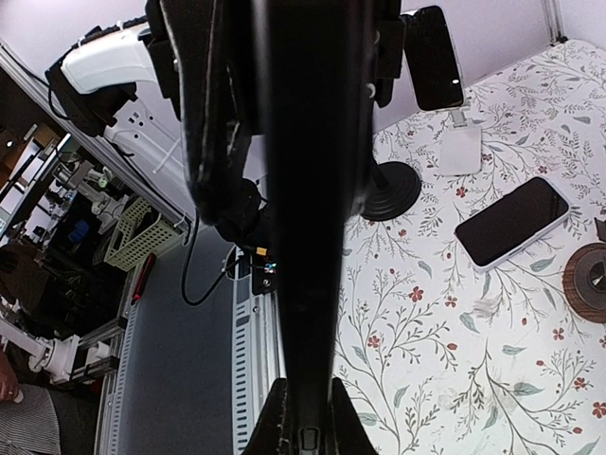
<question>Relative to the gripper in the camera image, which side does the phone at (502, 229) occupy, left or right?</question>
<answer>Right.</answer>
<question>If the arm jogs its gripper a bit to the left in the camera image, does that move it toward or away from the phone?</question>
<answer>Away from.</answer>
